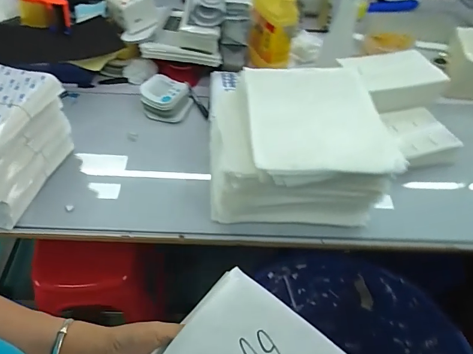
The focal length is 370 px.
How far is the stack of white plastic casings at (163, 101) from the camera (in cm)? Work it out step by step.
Edge pixels: (140, 99), (192, 99)
Physical size ≈ 12.8 cm
Size in pixels = 192 - 140 = 52 px
Depth = focal length · physical size / size in pixels = 370 · 12.8 / 52 = 91.1 cm
